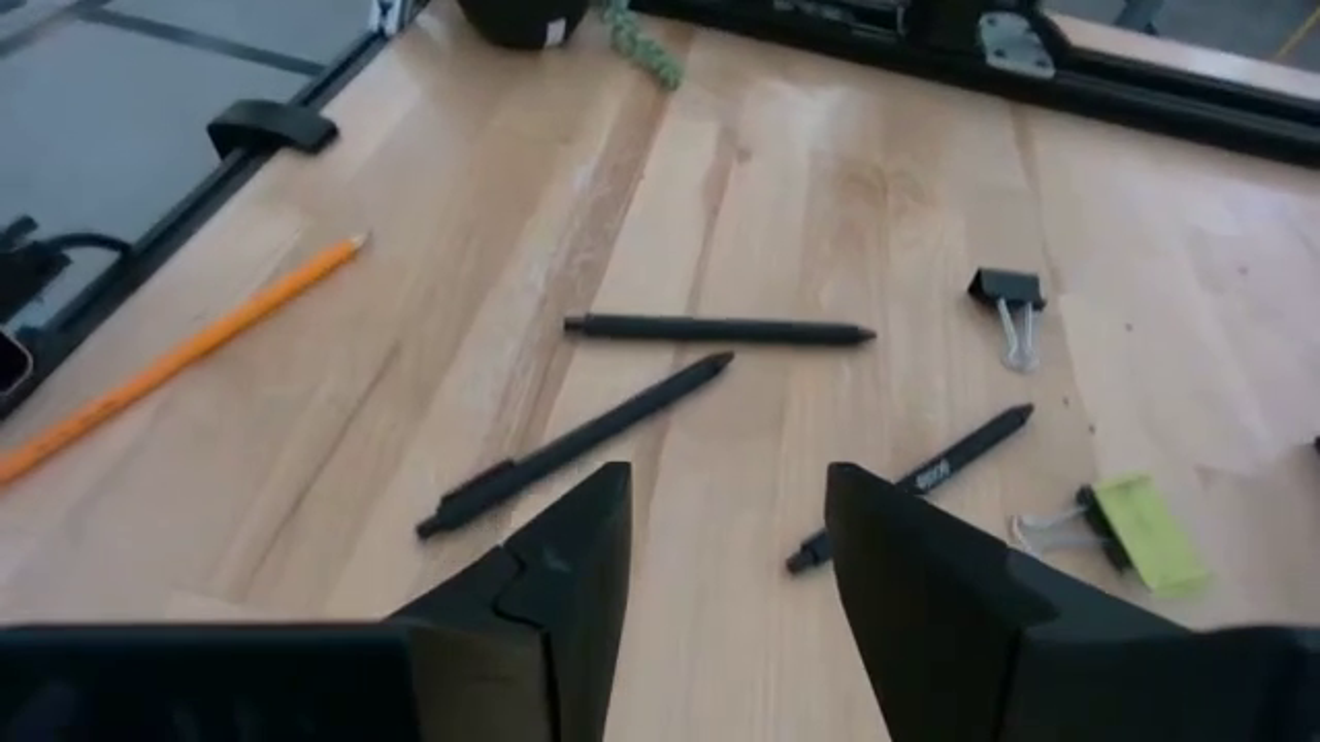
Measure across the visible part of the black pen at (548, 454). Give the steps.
Actual size ~ 14.3 cm
Endpoints: (417, 530), (727, 353)
Apparent size = sqrt((727 - 417)**2 + (530 - 353)**2) = 357 px
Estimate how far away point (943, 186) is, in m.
0.407
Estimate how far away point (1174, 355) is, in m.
0.341
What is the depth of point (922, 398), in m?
0.300
